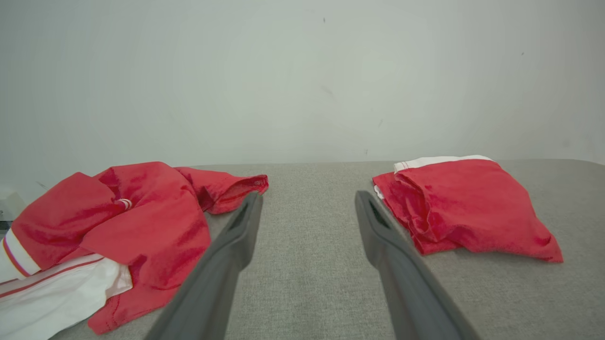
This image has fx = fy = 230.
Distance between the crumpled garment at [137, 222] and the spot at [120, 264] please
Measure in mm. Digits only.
42
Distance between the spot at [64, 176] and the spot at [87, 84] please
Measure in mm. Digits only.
309
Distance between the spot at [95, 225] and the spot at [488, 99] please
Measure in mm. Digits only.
916
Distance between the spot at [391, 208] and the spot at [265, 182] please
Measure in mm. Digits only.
175
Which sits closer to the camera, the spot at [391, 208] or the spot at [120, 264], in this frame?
spot at [120, 264]
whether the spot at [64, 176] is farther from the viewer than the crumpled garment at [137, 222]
Yes.
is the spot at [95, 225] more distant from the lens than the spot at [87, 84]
No.
